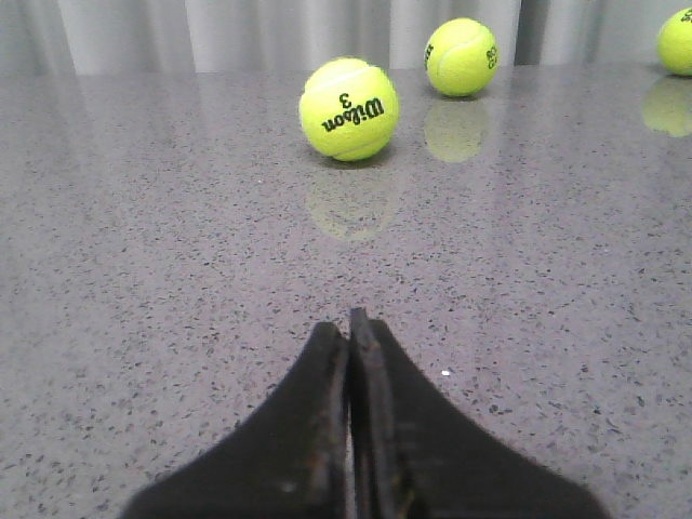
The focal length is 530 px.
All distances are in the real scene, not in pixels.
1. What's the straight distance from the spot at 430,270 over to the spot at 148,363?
12.3 cm
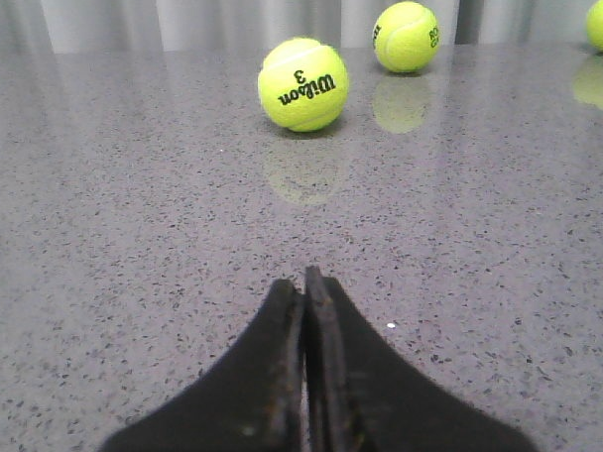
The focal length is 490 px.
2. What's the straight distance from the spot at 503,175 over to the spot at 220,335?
19.5 cm
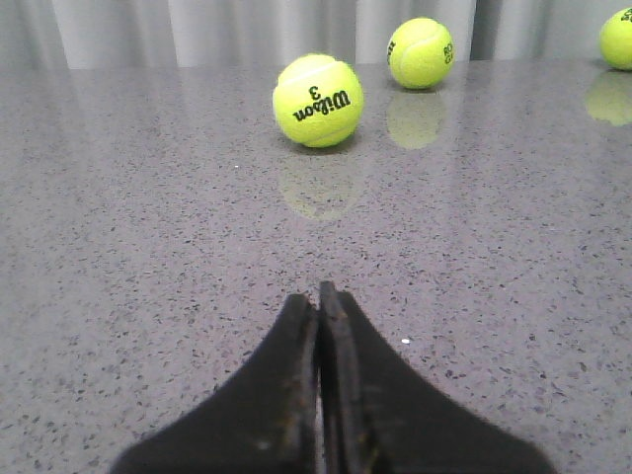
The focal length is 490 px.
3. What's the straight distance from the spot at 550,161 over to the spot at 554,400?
20.7 cm
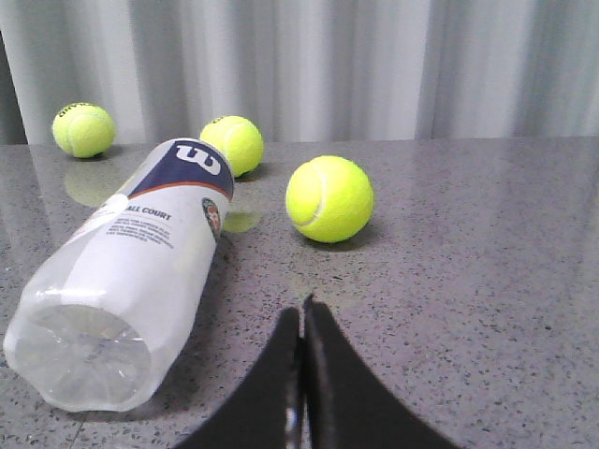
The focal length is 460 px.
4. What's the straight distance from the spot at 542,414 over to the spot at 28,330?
21.2 cm
